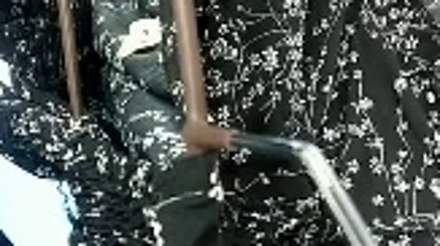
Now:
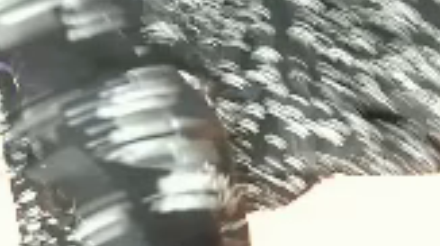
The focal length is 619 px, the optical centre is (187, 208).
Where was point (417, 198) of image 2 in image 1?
out of view
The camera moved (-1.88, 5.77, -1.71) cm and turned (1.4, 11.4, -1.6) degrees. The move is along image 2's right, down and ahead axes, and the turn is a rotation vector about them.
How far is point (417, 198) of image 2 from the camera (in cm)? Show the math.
Match in image 1: out of view, so can't triangulate
Depth ≈ 47.3 cm
